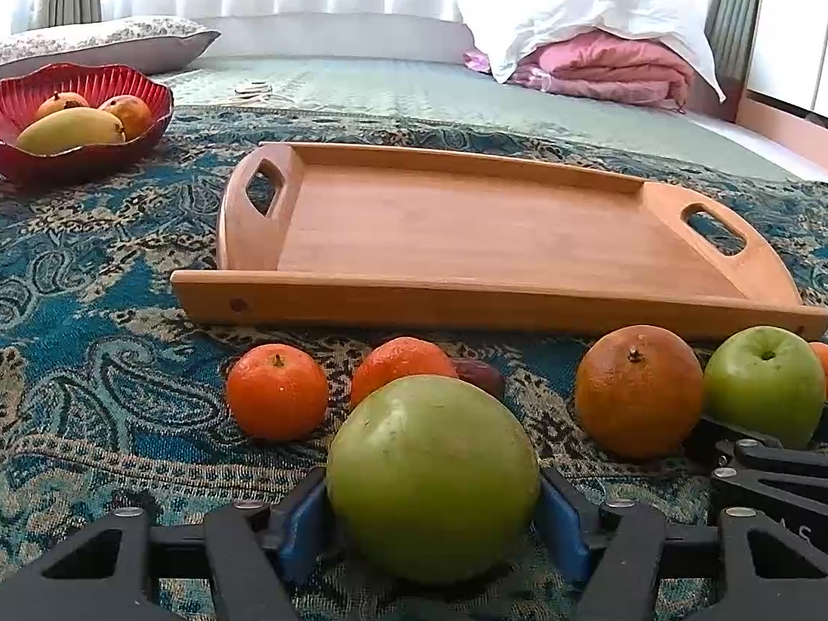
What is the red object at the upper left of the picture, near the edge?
A red bowl holding fruit.
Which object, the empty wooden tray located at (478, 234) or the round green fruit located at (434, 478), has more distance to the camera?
The empty wooden tray.
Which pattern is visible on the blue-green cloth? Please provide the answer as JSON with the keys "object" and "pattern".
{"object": "blue-green cloth", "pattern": "paisley"}
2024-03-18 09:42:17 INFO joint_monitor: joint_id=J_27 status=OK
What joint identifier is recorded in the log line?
The recorded joint identifier is J_27.
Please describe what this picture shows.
A robotic gripper is positioned around a round green fruit on a patterned cloth, with other fruits, a wooden tray and a red bowl of fruit beyond it.
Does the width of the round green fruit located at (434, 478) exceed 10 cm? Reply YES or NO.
NO.
